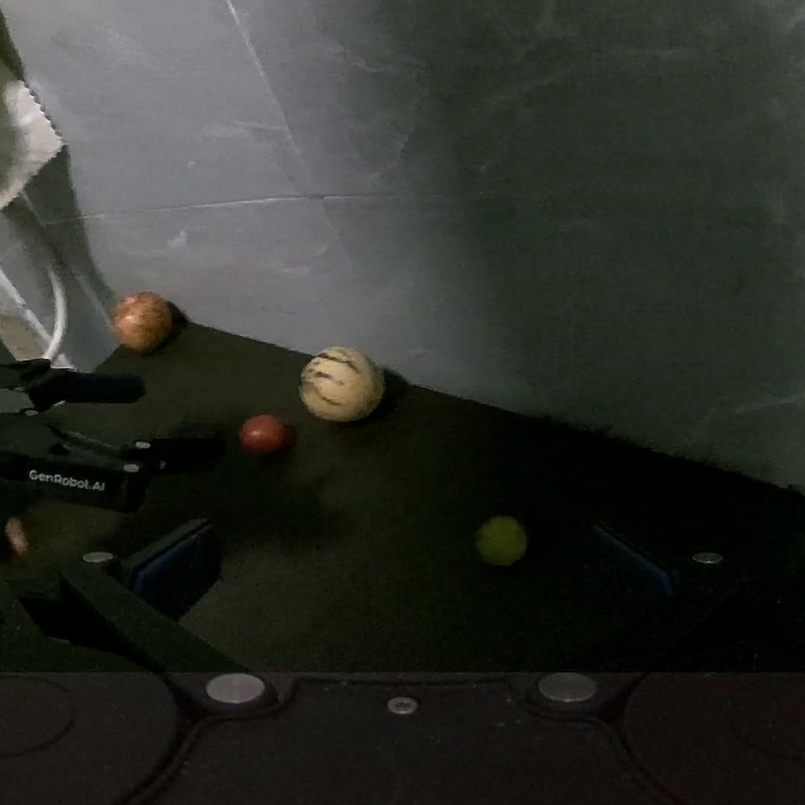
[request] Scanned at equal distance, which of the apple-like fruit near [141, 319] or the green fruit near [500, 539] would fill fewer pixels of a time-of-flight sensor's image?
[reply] the green fruit
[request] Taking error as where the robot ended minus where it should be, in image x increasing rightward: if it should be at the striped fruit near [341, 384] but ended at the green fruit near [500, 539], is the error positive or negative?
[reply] positive
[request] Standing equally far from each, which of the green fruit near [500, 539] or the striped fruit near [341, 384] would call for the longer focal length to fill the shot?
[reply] the green fruit
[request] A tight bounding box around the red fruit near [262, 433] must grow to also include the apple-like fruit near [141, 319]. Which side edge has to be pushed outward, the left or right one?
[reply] left
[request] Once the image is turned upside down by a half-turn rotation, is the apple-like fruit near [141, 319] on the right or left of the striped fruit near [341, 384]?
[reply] right
